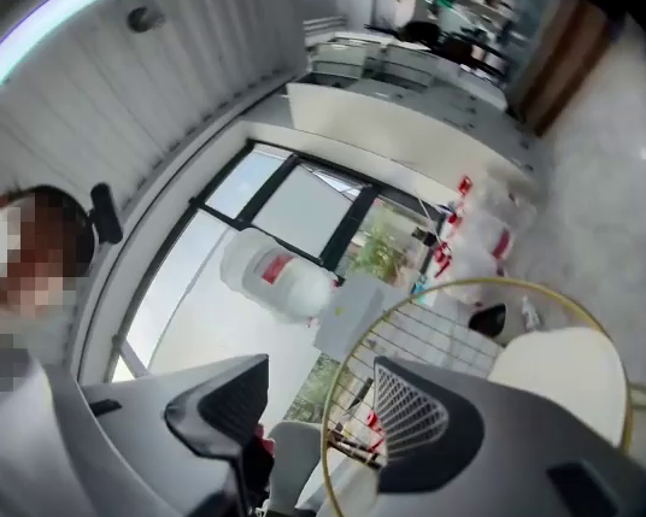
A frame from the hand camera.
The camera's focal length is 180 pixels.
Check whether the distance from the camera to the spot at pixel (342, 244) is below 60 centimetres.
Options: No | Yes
No

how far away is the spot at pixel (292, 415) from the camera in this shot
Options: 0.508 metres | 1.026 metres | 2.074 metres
1.026 metres

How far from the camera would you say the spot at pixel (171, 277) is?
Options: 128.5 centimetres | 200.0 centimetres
128.5 centimetres

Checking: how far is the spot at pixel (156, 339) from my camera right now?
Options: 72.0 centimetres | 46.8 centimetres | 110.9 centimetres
110.9 centimetres

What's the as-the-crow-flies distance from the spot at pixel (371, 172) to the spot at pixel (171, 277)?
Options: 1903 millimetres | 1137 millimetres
1903 millimetres

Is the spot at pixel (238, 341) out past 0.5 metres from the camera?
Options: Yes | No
Yes

